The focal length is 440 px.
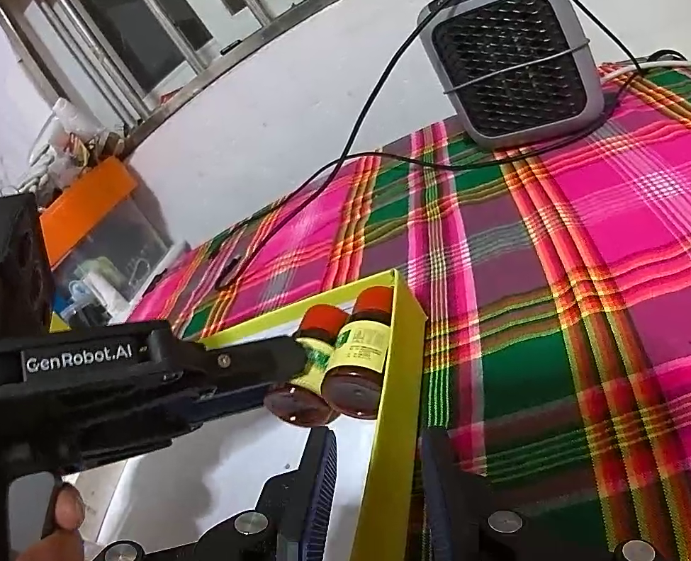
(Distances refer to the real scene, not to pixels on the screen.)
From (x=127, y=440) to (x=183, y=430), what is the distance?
1.11 inches

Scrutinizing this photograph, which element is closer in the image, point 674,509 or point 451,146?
point 674,509

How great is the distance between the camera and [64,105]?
24.66 inches

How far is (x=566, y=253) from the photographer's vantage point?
0.196 meters

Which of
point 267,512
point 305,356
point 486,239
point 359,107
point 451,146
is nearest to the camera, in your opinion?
point 267,512

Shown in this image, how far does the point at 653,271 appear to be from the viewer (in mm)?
156

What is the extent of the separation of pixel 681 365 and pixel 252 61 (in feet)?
2.269

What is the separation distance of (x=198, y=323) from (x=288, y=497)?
1.100 feet

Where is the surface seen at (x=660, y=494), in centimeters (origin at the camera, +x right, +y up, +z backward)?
(9.3, -6.1, -9.3)

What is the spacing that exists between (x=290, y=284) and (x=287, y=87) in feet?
1.439

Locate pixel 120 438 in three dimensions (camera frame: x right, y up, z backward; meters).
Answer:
(-0.105, -0.069, -0.173)

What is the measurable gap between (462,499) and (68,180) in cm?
73.5

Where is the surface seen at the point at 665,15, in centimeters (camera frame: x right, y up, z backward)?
(48.2, 44.0, -45.6)

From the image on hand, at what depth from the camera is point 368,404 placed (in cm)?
17.5

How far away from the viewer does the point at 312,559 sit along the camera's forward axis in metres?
0.073

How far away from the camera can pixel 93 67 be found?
2.403 ft

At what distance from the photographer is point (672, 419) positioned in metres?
0.108

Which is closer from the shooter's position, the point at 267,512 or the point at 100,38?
the point at 267,512

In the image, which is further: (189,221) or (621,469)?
(189,221)

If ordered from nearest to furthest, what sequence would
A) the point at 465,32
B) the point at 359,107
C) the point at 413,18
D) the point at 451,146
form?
the point at 465,32 → the point at 451,146 → the point at 413,18 → the point at 359,107

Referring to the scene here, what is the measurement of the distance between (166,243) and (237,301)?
1.701 feet

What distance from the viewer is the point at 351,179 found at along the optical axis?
46.9 cm

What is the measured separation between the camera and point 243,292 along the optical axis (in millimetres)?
387
